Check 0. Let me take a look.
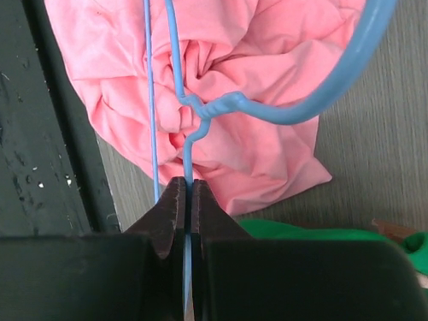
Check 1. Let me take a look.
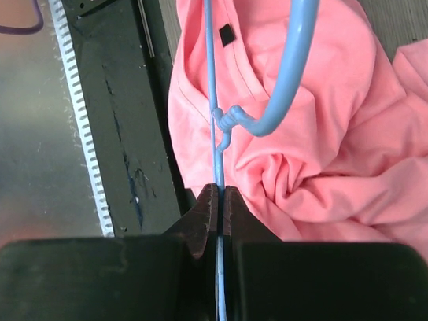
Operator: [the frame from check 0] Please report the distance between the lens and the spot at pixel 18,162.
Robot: Approximately 32 centimeters
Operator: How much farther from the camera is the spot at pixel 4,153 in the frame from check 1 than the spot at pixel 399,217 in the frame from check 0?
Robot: 14 centimeters
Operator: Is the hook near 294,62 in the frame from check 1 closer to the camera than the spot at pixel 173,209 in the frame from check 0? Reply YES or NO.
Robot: YES
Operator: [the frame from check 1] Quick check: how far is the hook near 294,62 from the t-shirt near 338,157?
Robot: Approximately 20 centimeters
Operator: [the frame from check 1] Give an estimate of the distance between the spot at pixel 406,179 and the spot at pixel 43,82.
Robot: Approximately 45 centimeters
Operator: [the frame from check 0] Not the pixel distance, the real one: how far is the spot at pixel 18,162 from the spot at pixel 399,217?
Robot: Approximately 38 centimeters
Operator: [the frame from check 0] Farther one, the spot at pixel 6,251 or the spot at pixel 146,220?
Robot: The spot at pixel 146,220
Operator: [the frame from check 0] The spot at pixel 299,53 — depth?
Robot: Approximately 26 centimeters
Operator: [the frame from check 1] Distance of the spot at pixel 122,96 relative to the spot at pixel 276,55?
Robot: Approximately 20 centimeters
